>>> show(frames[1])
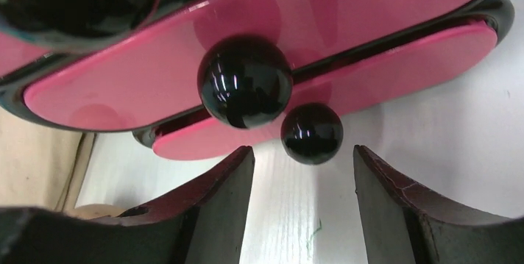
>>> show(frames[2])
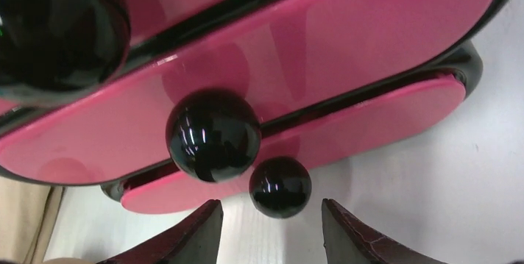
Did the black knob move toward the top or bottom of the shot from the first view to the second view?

bottom

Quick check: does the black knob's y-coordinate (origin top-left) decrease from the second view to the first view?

yes

